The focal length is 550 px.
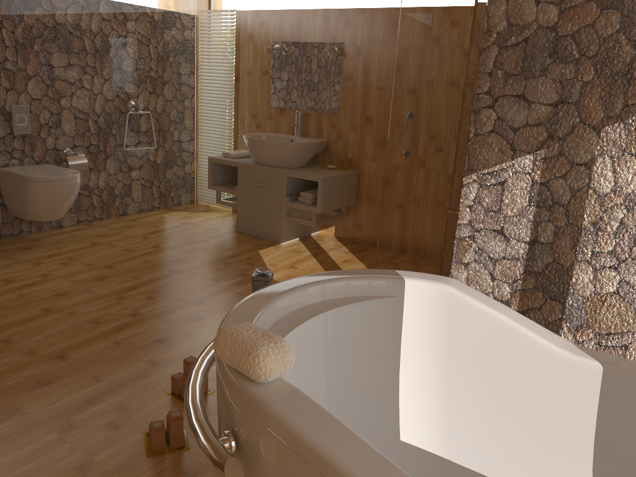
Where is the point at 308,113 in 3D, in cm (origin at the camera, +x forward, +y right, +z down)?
(445, -7, -101)

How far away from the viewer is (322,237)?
4.48 meters

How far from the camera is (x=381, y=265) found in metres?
3.46

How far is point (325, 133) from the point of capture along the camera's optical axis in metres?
4.40

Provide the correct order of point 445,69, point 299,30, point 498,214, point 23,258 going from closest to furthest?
1. point 498,214
2. point 445,69
3. point 23,258
4. point 299,30

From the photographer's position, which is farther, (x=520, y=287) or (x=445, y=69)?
(x=445, y=69)

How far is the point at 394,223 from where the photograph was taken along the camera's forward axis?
3.40 metres

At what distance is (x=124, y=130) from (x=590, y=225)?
11.9 ft

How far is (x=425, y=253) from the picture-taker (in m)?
3.52

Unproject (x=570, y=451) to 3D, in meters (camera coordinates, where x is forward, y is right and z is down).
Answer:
(1.43, 0.66, 0.55)

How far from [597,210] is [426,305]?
1.10m

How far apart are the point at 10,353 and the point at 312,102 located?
286cm

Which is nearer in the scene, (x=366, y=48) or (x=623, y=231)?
(x=623, y=231)

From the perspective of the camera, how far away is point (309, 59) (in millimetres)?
4339

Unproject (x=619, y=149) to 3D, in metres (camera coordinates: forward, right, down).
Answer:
(2.15, 1.18, -0.35)

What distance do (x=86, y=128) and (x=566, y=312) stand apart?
3.61m

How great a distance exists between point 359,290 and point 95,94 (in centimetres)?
348

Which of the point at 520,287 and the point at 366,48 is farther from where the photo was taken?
the point at 366,48

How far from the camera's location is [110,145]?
4.46m

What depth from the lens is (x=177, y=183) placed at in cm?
513

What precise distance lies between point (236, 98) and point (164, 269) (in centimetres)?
197

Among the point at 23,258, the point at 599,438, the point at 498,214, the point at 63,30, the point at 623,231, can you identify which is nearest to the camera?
the point at 599,438

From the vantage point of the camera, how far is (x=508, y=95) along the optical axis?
7.71ft
